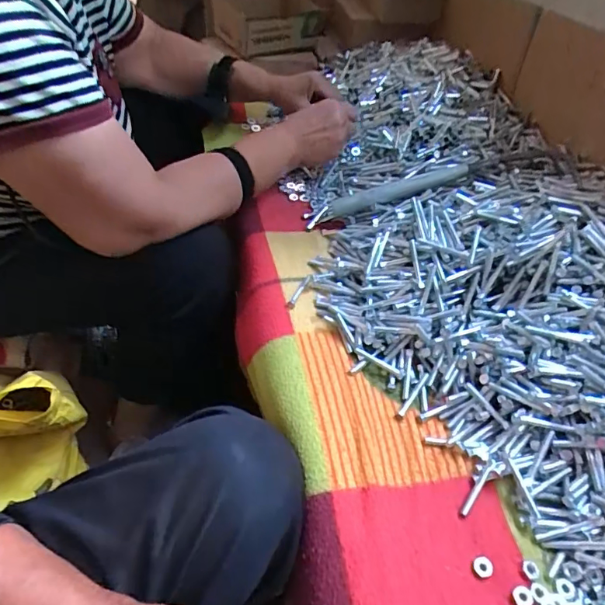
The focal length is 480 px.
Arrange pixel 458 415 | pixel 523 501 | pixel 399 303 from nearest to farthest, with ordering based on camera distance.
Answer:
1. pixel 523 501
2. pixel 458 415
3. pixel 399 303

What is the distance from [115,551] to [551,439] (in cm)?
37.6

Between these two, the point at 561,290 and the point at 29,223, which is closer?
the point at 561,290

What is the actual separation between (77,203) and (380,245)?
0.35 metres

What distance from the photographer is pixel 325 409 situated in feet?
1.53

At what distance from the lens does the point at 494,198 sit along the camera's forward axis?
1.933 feet

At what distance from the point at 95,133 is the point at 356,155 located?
16.03 inches

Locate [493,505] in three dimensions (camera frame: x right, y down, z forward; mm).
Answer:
(170, 180, 428)

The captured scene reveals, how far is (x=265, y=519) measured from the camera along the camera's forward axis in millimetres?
366

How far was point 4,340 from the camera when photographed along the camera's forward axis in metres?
0.69

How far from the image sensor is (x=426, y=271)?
21.24 inches

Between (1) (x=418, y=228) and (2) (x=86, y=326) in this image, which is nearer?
(1) (x=418, y=228)

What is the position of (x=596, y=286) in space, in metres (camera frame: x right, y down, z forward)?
(0.305, -0.016, 0.495)

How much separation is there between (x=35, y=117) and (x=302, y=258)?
0.33 metres

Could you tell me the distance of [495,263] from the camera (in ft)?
1.73

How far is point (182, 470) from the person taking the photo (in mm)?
362

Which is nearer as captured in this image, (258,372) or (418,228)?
(258,372)

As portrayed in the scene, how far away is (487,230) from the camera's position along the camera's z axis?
21.39 inches

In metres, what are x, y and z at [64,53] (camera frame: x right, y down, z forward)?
(-0.229, -0.240, 0.452)

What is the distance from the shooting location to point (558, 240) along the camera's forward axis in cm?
49.5

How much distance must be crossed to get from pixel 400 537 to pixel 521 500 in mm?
117

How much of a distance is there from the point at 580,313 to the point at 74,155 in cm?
53.6

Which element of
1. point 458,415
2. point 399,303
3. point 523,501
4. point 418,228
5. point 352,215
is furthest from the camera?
point 352,215
